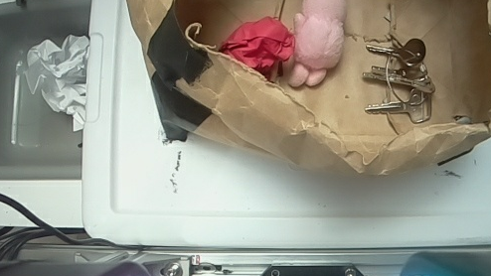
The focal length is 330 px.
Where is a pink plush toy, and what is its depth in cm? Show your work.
Pixel: (319, 23)
Edges: (295, 16), (343, 20)
Span in pixels = √((343 − 295)² + (20 − 16)²) = 48 px
True span ≈ 3.8 cm
Distance = focal length × true span ÷ span in pixels = 330 × 3.8 ÷ 48 = 26.1 cm
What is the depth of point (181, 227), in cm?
28.2
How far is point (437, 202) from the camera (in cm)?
27.9
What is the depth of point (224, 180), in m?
0.284
